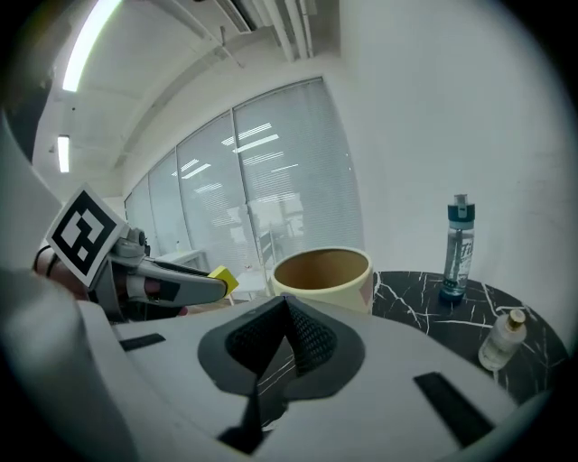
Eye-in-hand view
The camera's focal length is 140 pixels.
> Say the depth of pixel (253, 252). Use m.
approximately 1.49 meters
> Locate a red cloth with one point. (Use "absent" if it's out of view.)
absent
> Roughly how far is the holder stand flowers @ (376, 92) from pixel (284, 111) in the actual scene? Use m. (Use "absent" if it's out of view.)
absent
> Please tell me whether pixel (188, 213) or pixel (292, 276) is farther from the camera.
pixel (188, 213)
